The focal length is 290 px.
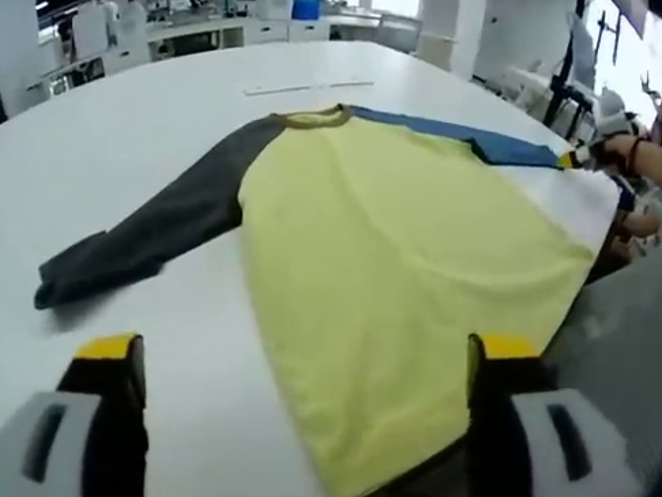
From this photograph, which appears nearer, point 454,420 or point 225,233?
point 454,420

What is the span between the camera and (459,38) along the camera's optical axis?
315.8 cm

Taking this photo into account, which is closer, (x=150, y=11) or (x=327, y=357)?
(x=327, y=357)

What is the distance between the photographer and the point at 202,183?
0.276 metres

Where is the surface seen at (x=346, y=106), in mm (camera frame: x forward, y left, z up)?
(443, -30, 237)

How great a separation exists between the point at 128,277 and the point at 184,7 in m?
6.432

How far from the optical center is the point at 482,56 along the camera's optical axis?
373.5 centimetres

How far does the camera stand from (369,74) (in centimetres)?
64.7

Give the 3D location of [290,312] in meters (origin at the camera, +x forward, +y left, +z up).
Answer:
(0.201, 0.028, -0.046)

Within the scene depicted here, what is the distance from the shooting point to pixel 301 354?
18.2cm

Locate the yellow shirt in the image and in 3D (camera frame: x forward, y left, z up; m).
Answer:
(392, 266), at (0.237, -0.052, -0.015)

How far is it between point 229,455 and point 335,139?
1.198 ft

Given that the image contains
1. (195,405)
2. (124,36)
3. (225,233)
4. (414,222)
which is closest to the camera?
(195,405)

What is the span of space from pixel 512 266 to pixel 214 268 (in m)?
0.280

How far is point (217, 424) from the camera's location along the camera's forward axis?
0.143 metres

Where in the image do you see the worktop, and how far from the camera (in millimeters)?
[127,130], 370 millimeters

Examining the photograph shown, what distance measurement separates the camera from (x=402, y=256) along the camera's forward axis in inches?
9.64

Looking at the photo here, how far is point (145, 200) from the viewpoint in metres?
0.261

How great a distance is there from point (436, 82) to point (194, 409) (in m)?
0.878
